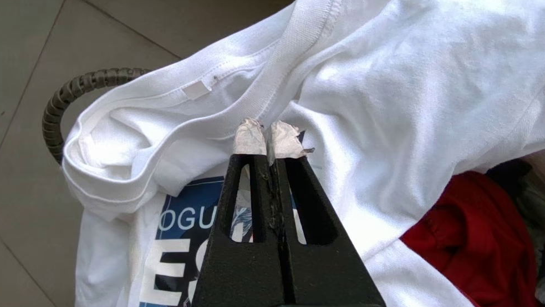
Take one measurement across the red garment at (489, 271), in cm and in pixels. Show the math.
True size ≈ 4.9 cm
Edge pixels: (467, 297), (527, 229)
Apparent size = sqrt((527 - 467)^2 + (297 - 229)^2) = 91 px
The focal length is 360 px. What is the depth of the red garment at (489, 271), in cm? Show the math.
Distance = focal length * true size / apparent size = 360 * 4.9 / 91 = 19.4 cm
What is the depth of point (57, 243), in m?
0.841
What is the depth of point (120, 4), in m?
0.763
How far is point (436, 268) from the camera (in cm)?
19.3
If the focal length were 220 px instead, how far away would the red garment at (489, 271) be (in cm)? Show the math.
Distance = focal length * true size / apparent size = 220 * 4.9 / 91 = 11.8 cm
